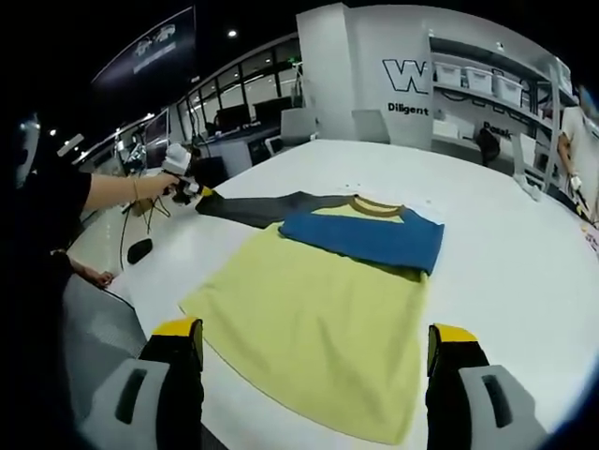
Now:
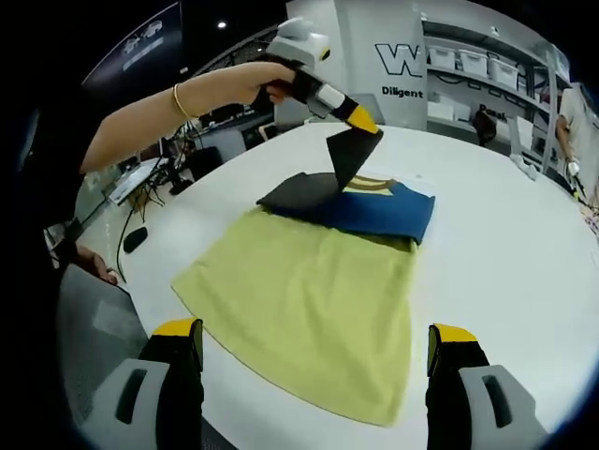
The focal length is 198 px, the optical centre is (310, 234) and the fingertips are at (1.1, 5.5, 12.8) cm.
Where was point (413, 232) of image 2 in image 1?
[424, 263]
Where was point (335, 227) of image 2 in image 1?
[348, 255]
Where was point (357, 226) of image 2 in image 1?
[369, 255]
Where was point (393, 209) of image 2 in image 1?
[404, 238]
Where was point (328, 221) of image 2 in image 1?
[341, 249]
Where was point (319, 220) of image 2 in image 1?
[332, 247]
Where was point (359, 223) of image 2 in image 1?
[372, 252]
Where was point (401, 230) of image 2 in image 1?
[412, 261]
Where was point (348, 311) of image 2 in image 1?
[361, 342]
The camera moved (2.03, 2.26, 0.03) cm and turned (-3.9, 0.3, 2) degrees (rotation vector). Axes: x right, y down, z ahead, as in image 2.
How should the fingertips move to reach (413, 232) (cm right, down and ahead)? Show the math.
Match in image 1: (424, 263)
Lens distortion: too large to triangulate
Depth by eye ≈ 26.2 cm
Right of the camera ≈ 15.2 cm
Down from the camera ≈ -0.4 cm
From the fingertips = (right, down, depth) - fingertips = (15.2, -0.4, 26.2) - (1.1, 5.5, 12.8) = (14.1, -5.9, 13.4) cm
Between the fingers? no
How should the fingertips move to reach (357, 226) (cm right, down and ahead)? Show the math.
Match in image 1: (369, 255)
Lens distortion: too large to triangulate
Depth by eye ≈ 31.2 cm
Right of the camera = (x - centre x) × depth / focal length = (357 - 310) × 31.2 / 198 = 7.4 cm
Down from the camera = (y - centre y) × depth / focal length = (226 - 234) × 31.2 / 198 = -1.3 cm
From the fingertips = (right, down, depth) - fingertips = (7.4, -1.3, 31.2) - (1.1, 5.5, 12.8) = (6.3, -6.8, 18.4) cm
Between the fingers? no
